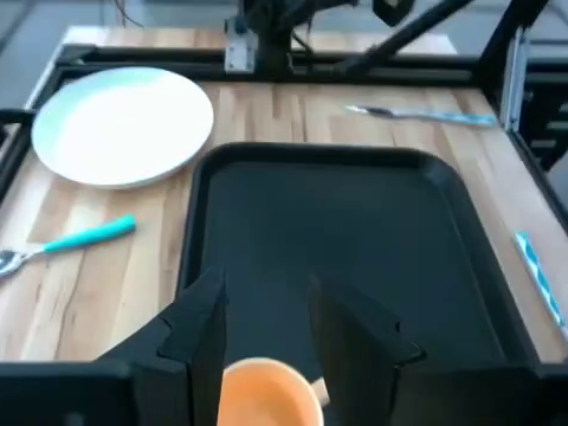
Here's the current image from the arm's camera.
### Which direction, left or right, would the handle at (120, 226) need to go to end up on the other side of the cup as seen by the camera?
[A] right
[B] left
A

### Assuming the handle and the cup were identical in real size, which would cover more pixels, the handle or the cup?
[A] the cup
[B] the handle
A

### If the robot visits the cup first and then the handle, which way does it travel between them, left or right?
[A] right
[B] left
B

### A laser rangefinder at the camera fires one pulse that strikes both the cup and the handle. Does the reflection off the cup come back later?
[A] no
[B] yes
A

